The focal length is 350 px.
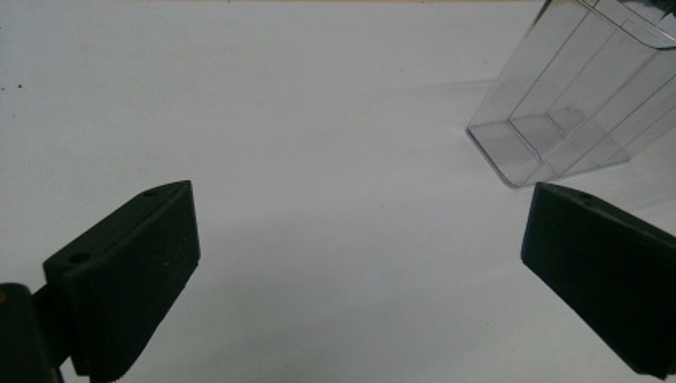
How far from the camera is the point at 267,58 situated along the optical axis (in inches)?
10.32

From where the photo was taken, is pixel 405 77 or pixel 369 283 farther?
pixel 405 77

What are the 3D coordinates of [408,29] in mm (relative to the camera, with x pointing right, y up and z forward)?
(67, 154, 327)

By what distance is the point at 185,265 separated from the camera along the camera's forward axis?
84 mm

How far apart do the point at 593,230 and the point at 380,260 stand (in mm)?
113

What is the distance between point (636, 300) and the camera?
68 millimetres

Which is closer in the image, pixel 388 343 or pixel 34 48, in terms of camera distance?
pixel 388 343

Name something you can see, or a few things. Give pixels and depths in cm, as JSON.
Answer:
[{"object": "organizer", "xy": [574, 96], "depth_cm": 19.0}]

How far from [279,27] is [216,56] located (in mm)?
67

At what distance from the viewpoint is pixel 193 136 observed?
0.673 feet

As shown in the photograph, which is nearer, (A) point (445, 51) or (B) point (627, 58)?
(B) point (627, 58)

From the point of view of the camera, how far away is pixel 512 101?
0.726 feet

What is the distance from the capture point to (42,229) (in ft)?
0.516

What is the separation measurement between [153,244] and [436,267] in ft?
0.484

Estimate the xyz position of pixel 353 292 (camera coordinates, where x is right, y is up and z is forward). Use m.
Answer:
(0.007, -0.049, 0.168)

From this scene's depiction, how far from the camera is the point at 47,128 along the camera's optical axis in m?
0.189

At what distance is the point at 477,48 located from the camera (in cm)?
33.2

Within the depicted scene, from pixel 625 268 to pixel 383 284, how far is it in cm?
11.3
